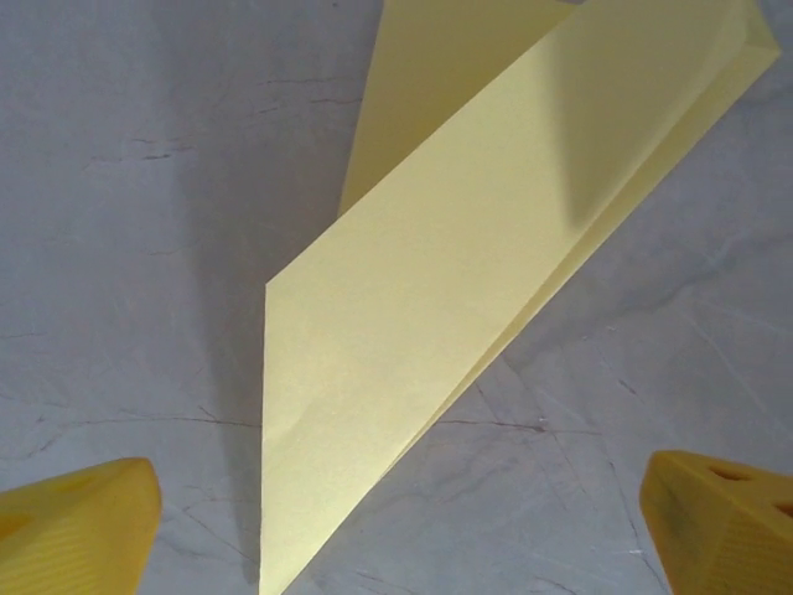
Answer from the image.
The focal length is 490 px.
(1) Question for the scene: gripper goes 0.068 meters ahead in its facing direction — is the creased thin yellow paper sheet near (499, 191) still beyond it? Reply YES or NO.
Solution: NO
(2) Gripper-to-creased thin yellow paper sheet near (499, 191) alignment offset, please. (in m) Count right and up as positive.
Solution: (+0.023, +0.046)
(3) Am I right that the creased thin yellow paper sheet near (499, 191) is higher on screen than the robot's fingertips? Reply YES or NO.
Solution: YES
